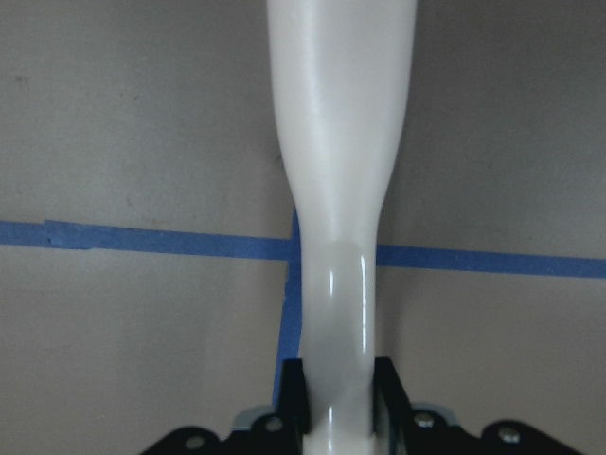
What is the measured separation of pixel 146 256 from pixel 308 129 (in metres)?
0.10

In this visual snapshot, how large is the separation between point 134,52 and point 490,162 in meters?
0.14

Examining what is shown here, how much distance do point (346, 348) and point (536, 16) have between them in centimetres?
14.4

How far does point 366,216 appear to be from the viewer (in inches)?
5.11

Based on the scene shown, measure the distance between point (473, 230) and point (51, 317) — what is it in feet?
0.60

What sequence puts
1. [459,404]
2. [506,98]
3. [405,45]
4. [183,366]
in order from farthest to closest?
[459,404] → [183,366] → [506,98] → [405,45]

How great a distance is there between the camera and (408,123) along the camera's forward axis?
0.572 ft

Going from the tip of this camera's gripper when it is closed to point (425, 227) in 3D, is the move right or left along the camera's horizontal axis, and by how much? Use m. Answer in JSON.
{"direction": "right", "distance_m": 0.040}

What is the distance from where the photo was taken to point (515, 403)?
0.744ft

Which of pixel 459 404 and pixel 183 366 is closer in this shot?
pixel 183 366

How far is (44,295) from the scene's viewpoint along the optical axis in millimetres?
178

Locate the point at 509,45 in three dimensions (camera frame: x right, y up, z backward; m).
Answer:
(0.078, 0.069, -0.170)

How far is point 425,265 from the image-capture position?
0.640 feet

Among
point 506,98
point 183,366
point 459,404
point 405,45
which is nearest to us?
point 405,45

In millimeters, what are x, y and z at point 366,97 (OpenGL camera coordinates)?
(16, 35, -120)

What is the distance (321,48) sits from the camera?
0.12 meters

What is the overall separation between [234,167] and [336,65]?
2.69 inches

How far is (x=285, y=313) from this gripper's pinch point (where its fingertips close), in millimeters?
45

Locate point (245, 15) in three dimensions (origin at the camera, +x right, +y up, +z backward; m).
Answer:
(-0.022, 0.074, -0.155)

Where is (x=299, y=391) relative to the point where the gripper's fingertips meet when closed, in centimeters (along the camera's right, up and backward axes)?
(-1.4, 0.9, 2.6)

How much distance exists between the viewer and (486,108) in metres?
0.18

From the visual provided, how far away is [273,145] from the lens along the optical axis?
0.17 metres

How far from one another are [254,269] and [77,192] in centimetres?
7.5

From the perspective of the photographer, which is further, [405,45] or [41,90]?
[41,90]

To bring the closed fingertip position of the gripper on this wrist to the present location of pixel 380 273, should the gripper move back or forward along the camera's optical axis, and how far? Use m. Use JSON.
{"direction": "forward", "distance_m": 0.034}

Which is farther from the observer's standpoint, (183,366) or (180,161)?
(183,366)

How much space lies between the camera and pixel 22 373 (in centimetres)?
18.8
